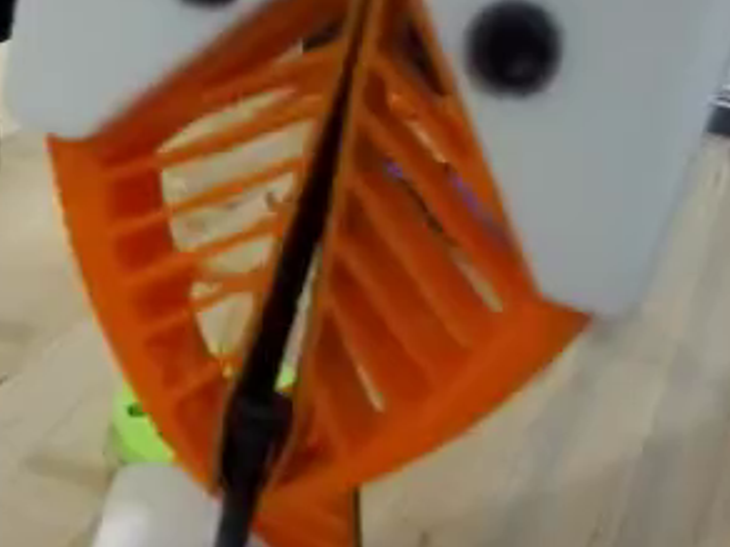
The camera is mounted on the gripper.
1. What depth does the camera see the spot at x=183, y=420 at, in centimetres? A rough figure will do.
15 cm or so.
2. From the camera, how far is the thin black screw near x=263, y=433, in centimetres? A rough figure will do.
Around 15 cm.
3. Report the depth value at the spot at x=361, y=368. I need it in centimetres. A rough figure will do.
I'd estimate 15 cm.
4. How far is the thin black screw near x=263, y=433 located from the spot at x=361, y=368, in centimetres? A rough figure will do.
Best guess: 2 cm.
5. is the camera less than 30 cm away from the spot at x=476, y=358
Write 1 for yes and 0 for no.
1
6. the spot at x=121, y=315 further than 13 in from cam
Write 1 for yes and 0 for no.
0
